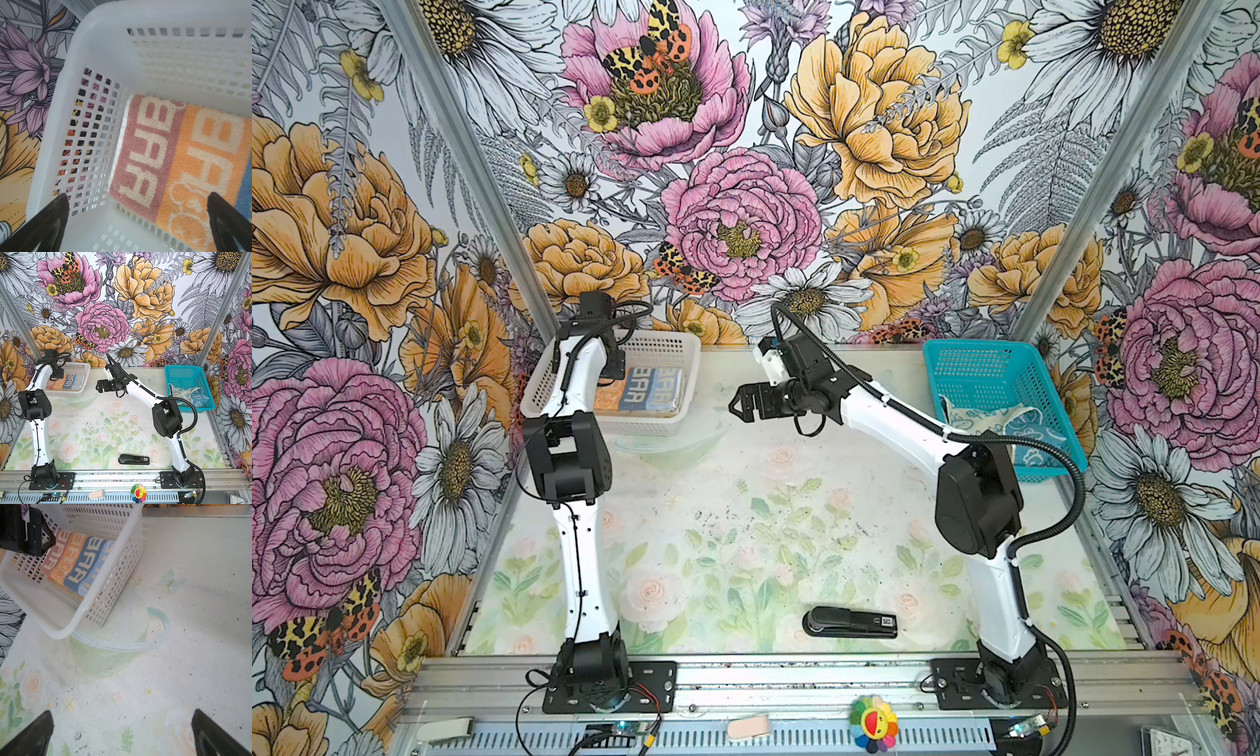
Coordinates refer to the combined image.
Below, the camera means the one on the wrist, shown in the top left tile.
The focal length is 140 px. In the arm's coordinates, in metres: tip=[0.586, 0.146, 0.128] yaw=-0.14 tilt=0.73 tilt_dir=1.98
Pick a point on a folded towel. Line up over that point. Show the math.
Folded towel: at (203, 157)
Going straight down, the gripper lands at: (162, 180)
Gap right in the image ≈ 0.042 m
Gap up in the image ≈ 0.024 m
Image right, in the arm's axes = (cos(yaw), sin(yaw)) = (cos(-0.14), sin(-0.14)) = (0.990, -0.140)
Image up, in the arm's axes = (-sin(yaw), cos(yaw)) = (0.140, 0.990)
Move = gap right · image right + gap up · image up = 0.042 · (0.990, -0.140) + 0.024 · (0.140, 0.990) = (0.045, 0.018) m
Goal = tip + move = (0.586, 0.146) + (0.045, 0.018) = (0.631, 0.164) m
Length of the move = √(0.045² + 0.018²) = 0.048 m
Lined up to begin with (within 0.02 m)? 0.048 ≥ 0.02, so no
